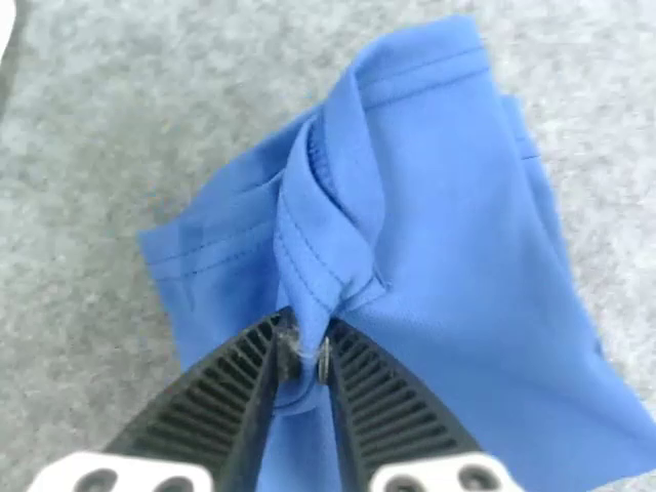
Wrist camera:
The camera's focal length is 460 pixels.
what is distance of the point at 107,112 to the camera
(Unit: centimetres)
16.8 centimetres
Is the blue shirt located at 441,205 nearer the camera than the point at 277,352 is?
no
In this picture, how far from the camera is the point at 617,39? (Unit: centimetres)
20.3 centimetres
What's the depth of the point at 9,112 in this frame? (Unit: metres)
0.162 metres
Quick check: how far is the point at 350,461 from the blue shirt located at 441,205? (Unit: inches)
3.9 inches
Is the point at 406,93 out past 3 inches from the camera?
yes
